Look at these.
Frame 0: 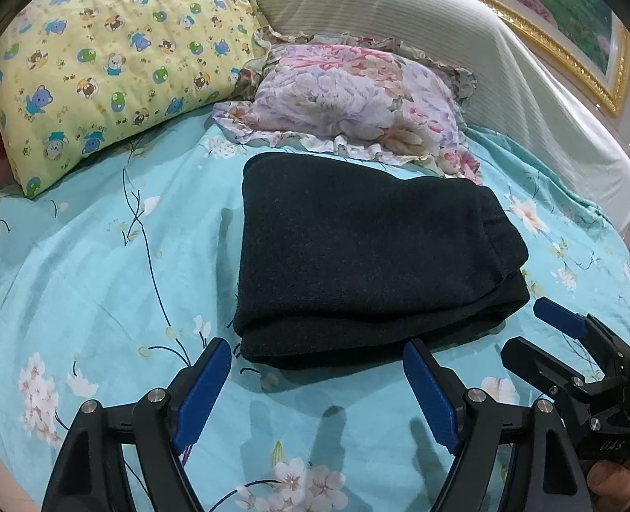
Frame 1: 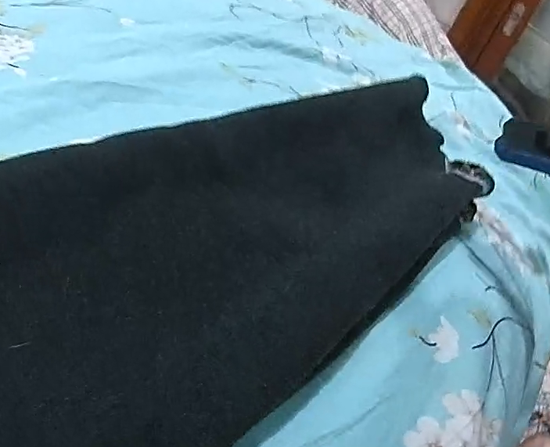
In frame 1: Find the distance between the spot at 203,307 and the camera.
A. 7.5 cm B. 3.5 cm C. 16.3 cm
C. 16.3 cm
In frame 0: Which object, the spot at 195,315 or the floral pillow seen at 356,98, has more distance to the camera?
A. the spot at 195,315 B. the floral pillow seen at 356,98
B. the floral pillow seen at 356,98
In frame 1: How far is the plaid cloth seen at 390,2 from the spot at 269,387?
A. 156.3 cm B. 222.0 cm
A. 156.3 cm
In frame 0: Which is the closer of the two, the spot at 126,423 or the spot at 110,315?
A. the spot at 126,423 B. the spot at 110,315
A. the spot at 126,423
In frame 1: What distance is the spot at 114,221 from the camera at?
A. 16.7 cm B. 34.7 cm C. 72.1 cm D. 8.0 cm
A. 16.7 cm
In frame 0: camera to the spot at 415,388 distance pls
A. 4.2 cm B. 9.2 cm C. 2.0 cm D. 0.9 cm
B. 9.2 cm
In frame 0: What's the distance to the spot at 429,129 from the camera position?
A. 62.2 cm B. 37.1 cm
B. 37.1 cm
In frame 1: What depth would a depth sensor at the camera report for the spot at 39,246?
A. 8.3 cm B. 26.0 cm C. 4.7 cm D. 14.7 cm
D. 14.7 cm
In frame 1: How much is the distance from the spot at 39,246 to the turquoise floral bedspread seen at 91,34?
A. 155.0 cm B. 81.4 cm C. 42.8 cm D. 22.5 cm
D. 22.5 cm
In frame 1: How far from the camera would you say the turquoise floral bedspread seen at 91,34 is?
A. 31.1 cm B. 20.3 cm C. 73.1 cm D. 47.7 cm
A. 31.1 cm
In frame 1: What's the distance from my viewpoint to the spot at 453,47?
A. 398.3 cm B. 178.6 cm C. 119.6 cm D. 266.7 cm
B. 178.6 cm
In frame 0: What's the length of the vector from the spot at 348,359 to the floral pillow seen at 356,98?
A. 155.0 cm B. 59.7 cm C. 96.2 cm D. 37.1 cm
D. 37.1 cm
